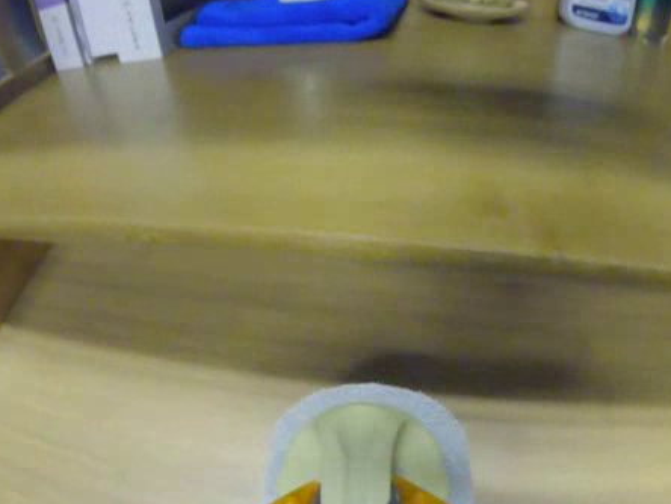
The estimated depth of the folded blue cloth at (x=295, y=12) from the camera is 277 mm.
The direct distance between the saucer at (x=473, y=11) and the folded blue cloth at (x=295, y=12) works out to 131 mm.
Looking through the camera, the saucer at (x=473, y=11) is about 305 mm away.
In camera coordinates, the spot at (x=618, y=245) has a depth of 126 mm.
